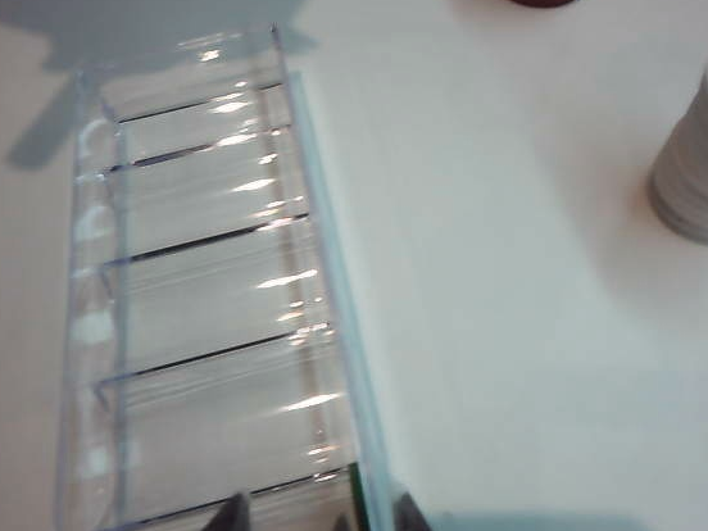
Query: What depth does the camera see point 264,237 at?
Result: ~20.6 centimetres
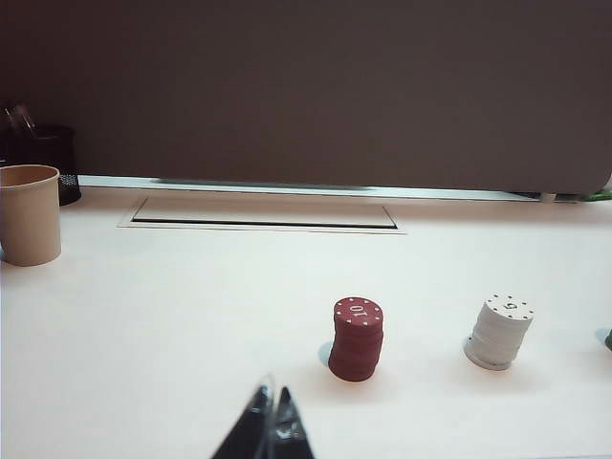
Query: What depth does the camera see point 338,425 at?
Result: ~30.0 centimetres
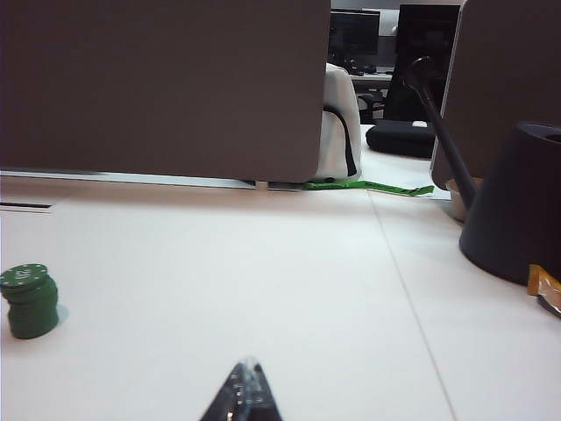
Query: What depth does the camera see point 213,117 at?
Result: ~68.0 centimetres
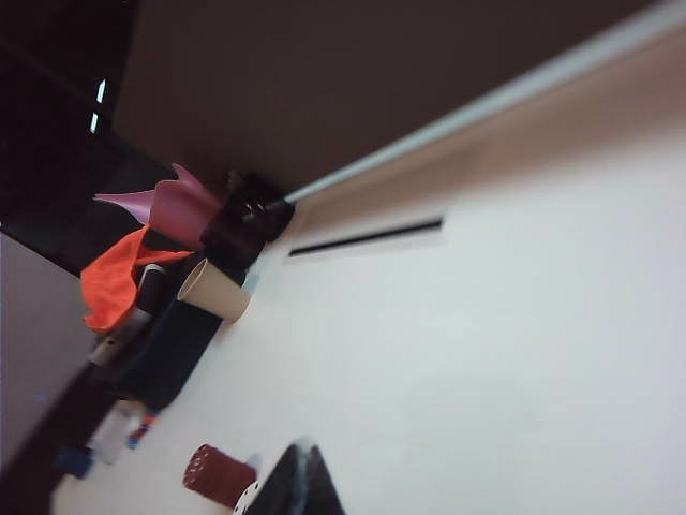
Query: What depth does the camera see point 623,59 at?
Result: ~35.5 centimetres
